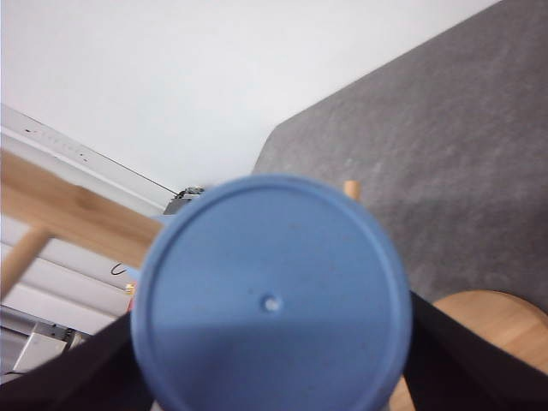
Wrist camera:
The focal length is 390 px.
**Question:** please estimate depth for the spot at [205, 15]
(Unit: millimeters) Digits only.
**Answer:** 726

**Question:** How far off is the spot at [497, 223] from whoever took this picture? (Unit: millimeters) Digits only.
**Answer:** 344

**Question:** Depth of the spot at [134, 95] from the viewer? (Unit: millimeters) Digits only.
**Answer:** 1116

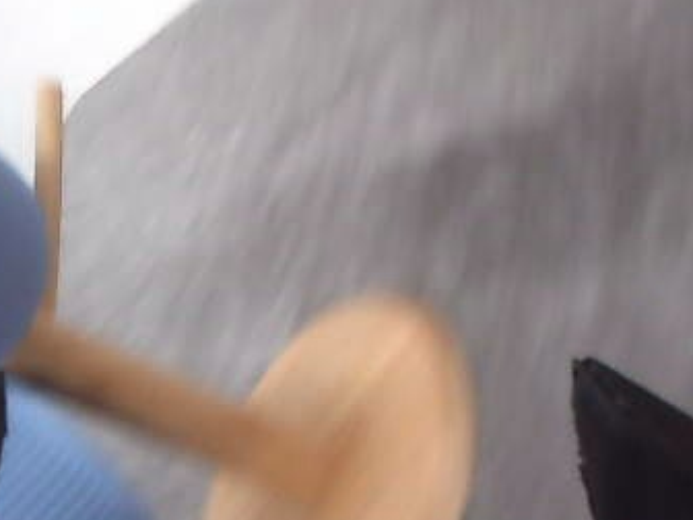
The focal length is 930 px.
**Question:** please estimate depth for the spot at [551, 164]
(Unit: millimeters) Digits only.
**Answer:** 364

**Question:** How far off is the spot at [285, 7] from whoever took this picture? (Unit: millimeters) Digits only.
**Answer:** 671

**Question:** Depth of the spot at [502, 81] from the viewer? (Unit: millimeters) Digits only.
**Answer:** 414

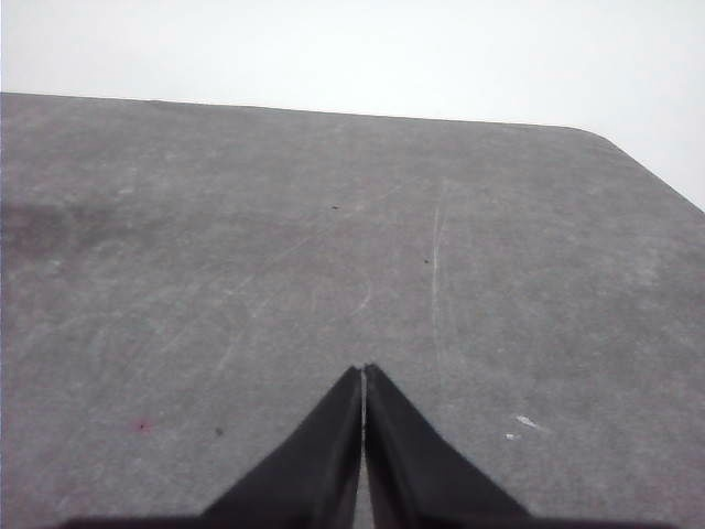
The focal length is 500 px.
**Question:** please estimate depth for the spot at [359, 319]
(Unit: millimeters) Digits only.
**Answer:** 324

**Question:** How far off is the spot at [194, 86] from whoever took this picture? (Unit: millimeters) Digits only.
**Answer:** 675

**Question:** Depth of the spot at [126, 168] from the viewer? (Unit: millimeters) Digits only.
**Answer:** 489

